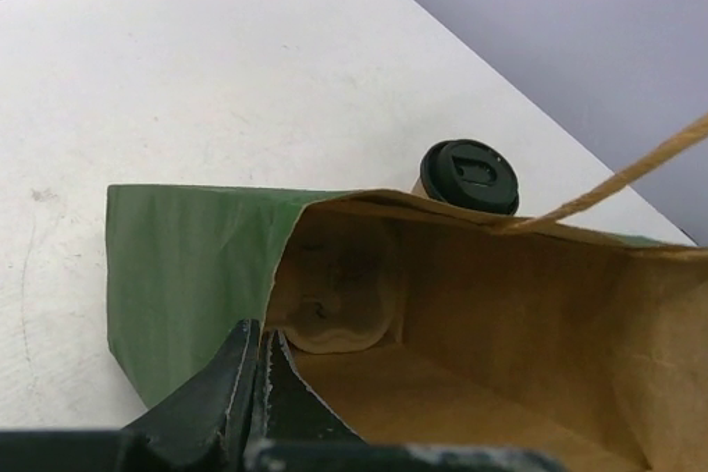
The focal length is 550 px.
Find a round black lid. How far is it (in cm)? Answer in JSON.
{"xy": [465, 174], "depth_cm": 44.6}
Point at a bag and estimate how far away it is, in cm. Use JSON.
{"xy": [449, 325], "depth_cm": 34.7}
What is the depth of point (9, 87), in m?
0.506
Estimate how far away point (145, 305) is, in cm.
26.4
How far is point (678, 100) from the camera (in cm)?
65.9
